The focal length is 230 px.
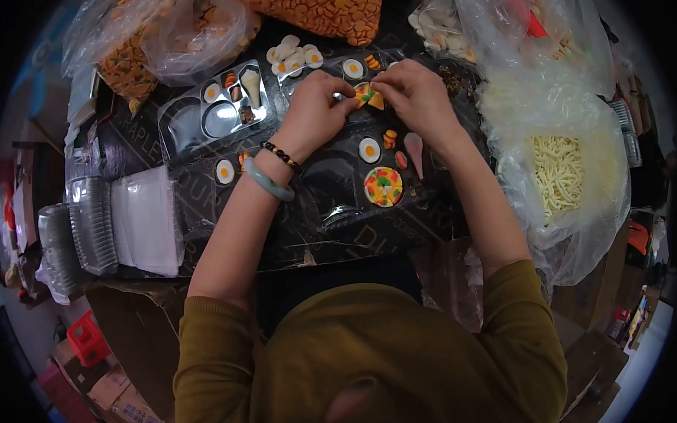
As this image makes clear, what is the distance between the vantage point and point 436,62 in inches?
12.22

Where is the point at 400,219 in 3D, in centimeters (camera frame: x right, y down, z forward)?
(9.4, 1.2, 34.0)

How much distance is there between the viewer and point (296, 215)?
329 millimetres

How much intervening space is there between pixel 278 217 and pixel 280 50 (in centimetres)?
26.4

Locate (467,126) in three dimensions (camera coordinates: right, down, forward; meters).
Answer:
(0.220, -0.147, 0.326)

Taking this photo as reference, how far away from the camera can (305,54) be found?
293mm

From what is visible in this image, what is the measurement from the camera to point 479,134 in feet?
1.075

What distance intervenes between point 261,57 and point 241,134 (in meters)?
0.139

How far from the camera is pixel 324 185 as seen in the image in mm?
326

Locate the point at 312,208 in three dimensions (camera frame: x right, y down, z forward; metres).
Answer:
(-0.038, -0.004, 0.328)

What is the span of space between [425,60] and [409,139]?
165 millimetres

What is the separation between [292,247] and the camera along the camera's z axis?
1.101 feet

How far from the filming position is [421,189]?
327 mm

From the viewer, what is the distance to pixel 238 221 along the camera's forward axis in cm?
21.5

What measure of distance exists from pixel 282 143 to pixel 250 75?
0.525ft

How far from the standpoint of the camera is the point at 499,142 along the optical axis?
0.303m

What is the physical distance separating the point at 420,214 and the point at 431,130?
0.502ft

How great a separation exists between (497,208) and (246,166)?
0.297 meters
